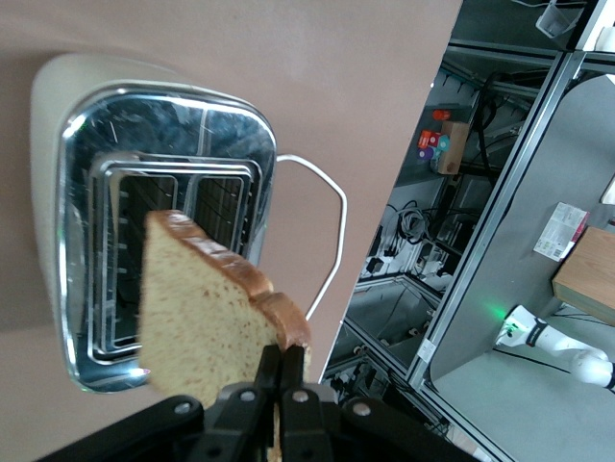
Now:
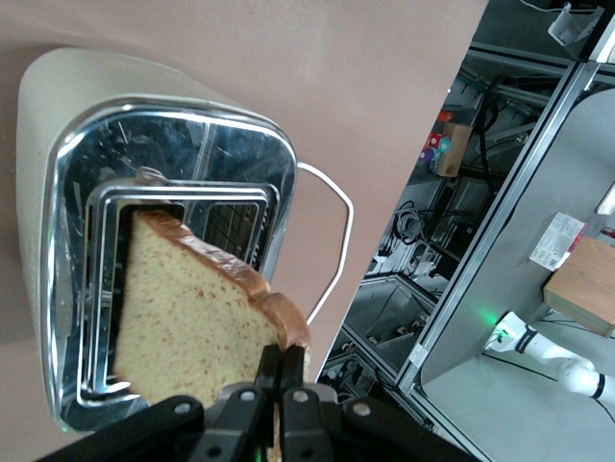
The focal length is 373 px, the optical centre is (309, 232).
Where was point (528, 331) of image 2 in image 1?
[537, 324]
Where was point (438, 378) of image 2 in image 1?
[449, 374]
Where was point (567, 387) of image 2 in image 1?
[580, 378]
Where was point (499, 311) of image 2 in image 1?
[507, 305]
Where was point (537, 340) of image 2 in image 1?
[547, 332]
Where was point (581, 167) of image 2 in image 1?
[579, 157]
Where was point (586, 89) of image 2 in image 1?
[575, 77]
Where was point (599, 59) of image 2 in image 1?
[585, 48]
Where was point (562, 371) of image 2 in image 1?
[574, 362]
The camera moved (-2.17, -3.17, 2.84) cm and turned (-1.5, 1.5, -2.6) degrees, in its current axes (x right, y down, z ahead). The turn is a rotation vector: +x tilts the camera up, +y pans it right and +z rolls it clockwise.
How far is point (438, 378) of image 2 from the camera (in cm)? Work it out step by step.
Match in image 1: (449, 374)
Lens distortion: small
With the camera's turn undone = (449, 374) rotated by (1.5, -1.5, 2.6) degrees = (430, 368)
Parallax in y = 368 − 378 = -10 px
Pixels from centre = 368 − 232 = 136 px
Depth = (focal length × move down − pixels from centre × move ahead) ÷ parallax = (373 × (-3.17) − 136 × 2.84) ÷ (-10) = (-1182.41 − 386.24) ÷ (-10) = -1568.65 ÷ (-10) = 156.9 cm
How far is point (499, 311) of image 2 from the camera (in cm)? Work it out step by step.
Match in image 1: (507, 305)
Lens distortion: small
With the camera's turn undone = (507, 305) rotated by (1.5, -1.5, 2.6) degrees = (490, 303)
Parallax in x = 490 − 499 = -9 px, too small to triangulate
Depth by eye ≈ 159.5 cm
